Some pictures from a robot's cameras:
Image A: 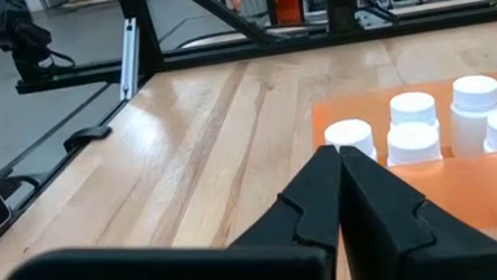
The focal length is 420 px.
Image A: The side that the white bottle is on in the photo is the right.
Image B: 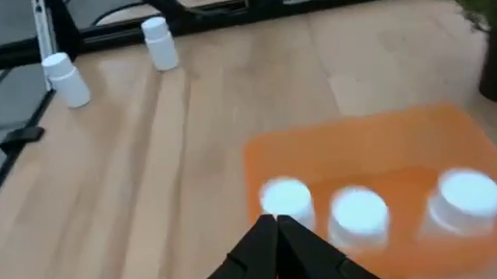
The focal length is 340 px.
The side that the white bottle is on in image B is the left.
